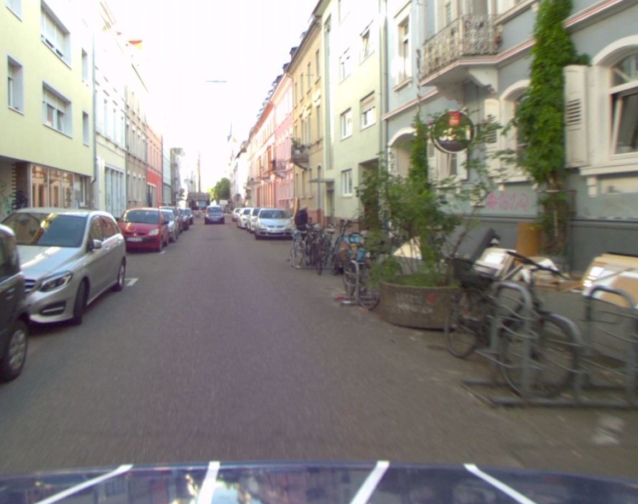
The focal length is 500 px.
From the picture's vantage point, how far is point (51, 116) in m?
16.3

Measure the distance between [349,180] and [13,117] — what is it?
15.3 meters

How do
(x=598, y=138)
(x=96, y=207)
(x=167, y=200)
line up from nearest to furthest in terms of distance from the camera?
(x=598, y=138) < (x=96, y=207) < (x=167, y=200)

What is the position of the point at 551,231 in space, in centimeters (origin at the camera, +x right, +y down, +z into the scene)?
(382, -41, 968)

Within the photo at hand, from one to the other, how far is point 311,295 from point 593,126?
211 inches

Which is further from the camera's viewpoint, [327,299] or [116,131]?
[116,131]

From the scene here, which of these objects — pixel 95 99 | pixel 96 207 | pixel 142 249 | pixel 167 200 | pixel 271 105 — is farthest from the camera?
pixel 167 200

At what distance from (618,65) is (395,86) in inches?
374

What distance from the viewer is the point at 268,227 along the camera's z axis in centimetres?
2228

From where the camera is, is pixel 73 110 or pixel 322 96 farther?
pixel 322 96

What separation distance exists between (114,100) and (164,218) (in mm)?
12618

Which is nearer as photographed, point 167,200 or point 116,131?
point 116,131

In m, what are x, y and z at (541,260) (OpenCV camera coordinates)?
(3.77, 0.10, 9.98)

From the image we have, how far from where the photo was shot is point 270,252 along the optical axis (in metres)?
17.7

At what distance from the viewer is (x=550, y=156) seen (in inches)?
371

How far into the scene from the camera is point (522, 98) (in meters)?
11.1

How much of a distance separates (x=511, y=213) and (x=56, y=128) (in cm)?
1485

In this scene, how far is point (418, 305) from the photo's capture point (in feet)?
21.6

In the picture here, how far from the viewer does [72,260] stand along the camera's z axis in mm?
6377

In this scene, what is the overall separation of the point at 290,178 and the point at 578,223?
32.2 meters

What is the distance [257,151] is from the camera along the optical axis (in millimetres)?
67727

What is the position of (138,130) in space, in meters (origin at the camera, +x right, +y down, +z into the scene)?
(-13.74, -9.11, 34.91)

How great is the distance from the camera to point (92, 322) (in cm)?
707
